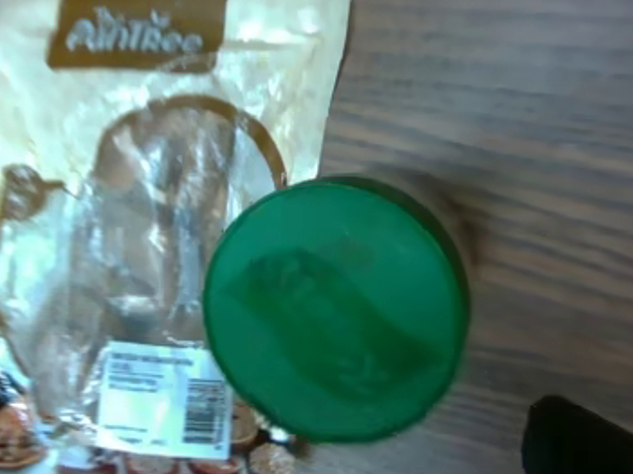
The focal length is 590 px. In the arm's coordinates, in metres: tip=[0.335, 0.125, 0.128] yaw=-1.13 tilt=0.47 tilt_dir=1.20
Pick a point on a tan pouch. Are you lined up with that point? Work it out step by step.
Tan pouch: at (163, 157)
Going straight down, the gripper lands at: (316, 334)
Gap right in the picture ≈ -0.072 m
Gap up in the picture ≈ 0.042 m
Picture right, in the arm's axes = (cos(yaw), sin(yaw)) = (cos(-1.13), sin(-1.13)) = (0.427, -0.904)
Picture up, in the arm's axes = (-sin(yaw), cos(yaw)) = (0.904, 0.427)
Move = gap right × picture right + gap up × picture up = -0.072 × (0.427, -0.904) + 0.042 × (0.904, 0.427) = (0.007, 0.083) m
New position = tip + move = (0.335, 0.125) + (0.007, 0.083) = (0.342, 0.208) m
Distance to move = √(0.007² + 0.083²) = 0.083 m
Lined up (within 0.02 m)? 0.083 ≥ 0.02, so no
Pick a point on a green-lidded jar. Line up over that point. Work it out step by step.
Green-lidded jar: at (334, 307)
Going straight down, the gripper lands at: (316, 334)
Gap right in the picture ≈ 0.004 m
Gap up in the picture ≈ 0.007 m
Picture right, in the arm's axes = (cos(yaw), sin(yaw)) = (cos(-1.13), sin(-1.13)) = (0.427, -0.904)
Picture up, in the arm's axes = (-sin(yaw), cos(yaw)) = (0.904, 0.427)
Move = gap right × picture right + gap up × picture up = 0.004 × (0.427, -0.904) + 0.007 × (0.904, 0.427) = (0.008, -0.001) m
New position = tip + move = (0.335, 0.125) + (0.008, -0.001) = (0.343, 0.124) m
Distance to move = √(0.008² + (-0.001)²) = 0.008 m
Lined up already (within 0.02 m)? 0.008 < 0.02, so yes
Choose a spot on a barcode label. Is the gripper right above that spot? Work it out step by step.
Barcode label: at (163, 395)
Going straight down, the gripper lands at: (316, 334)
Gap right in the picture ≈ -0.070 m
Gap up in the picture ≈ -0.048 m
Picture right, in the arm's axes = (cos(yaw), sin(yaw)) = (cos(-1.13), sin(-1.13)) = (0.427, -0.904)
Picture up, in the arm's axes = (-sin(yaw), cos(yaw)) = (0.904, 0.427)
Move = gap right × picture right + gap up × picture up = -0.070 × (0.427, -0.904) + (-0.048) × (0.904, 0.427) = (-0.073, 0.043) m
New position = tip + move = (0.335, 0.125) + (-0.073, 0.043) = (0.262, 0.168) m
Distance to move = √((-0.073)² + 0.043²) = 0.085 m
Lined up (within 0.02 m)? 0.085 ≥ 0.02, so no
